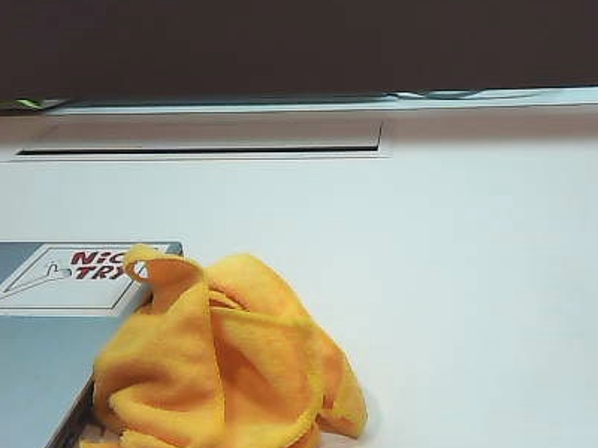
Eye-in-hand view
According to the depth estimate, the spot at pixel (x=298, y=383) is 31.1 cm from the camera.
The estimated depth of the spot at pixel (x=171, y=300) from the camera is 36.5 cm.
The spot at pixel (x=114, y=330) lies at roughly 38.1 cm from the camera.
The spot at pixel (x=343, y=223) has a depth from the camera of 52.5 cm.
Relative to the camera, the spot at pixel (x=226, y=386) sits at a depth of 32.1 cm.
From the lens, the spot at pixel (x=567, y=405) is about 32.2 cm away.
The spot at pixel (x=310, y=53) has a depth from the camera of 75.8 cm.
